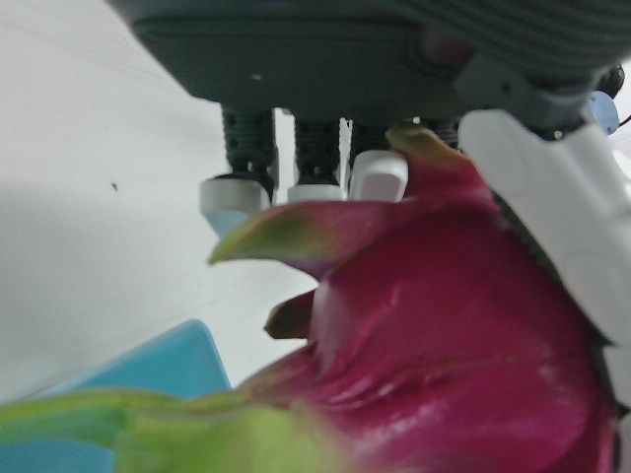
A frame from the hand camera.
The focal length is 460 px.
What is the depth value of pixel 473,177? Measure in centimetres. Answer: I'd say 11.7 cm.
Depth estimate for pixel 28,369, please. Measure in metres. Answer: 0.274 m from the camera.
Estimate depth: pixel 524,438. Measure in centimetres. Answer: Depth: 8.5 cm.
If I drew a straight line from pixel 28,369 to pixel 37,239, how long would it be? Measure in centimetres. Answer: approx 8.7 cm
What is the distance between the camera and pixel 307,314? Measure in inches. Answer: 6.4 in, roughly.
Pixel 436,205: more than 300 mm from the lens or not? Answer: no
